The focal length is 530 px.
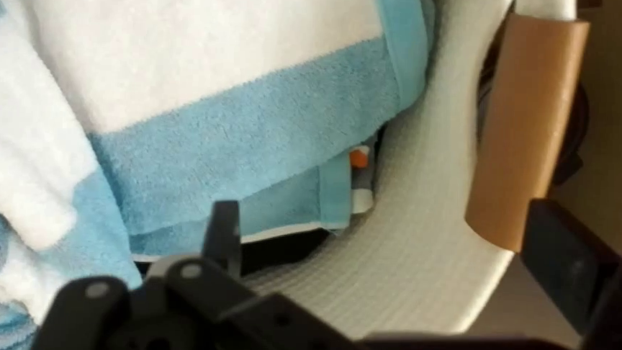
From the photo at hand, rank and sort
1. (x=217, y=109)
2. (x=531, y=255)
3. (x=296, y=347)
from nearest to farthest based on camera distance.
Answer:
1. (x=296, y=347)
2. (x=531, y=255)
3. (x=217, y=109)

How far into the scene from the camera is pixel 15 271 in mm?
293

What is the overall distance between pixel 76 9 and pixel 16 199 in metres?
0.117

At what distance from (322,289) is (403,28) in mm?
204

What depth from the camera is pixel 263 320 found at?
0.301 ft

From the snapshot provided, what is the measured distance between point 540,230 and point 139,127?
0.261 meters

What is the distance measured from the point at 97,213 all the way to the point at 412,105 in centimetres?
22.9

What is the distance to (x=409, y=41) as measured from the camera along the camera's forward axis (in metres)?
0.337

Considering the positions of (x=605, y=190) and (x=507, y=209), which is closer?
(x=507, y=209)

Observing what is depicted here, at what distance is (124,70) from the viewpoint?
0.325 meters

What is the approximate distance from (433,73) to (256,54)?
0.389 ft

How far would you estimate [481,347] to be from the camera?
0.096 meters

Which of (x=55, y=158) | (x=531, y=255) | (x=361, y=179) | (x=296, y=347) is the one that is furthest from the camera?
(x=361, y=179)

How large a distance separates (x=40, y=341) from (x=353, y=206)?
0.344 metres

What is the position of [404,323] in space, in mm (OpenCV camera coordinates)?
(57, 92, 331)

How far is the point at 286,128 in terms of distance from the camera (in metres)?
0.356

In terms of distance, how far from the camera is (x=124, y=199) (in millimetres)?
355

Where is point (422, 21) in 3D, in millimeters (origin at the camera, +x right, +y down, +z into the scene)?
(69, -95, 331)

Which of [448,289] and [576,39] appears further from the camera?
[448,289]

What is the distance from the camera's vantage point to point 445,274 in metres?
0.320

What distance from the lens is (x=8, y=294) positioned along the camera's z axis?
30.2 centimetres

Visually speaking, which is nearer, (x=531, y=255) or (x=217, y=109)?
(x=531, y=255)

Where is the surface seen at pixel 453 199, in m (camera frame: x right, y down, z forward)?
(0.086, 0.015, 0.324)
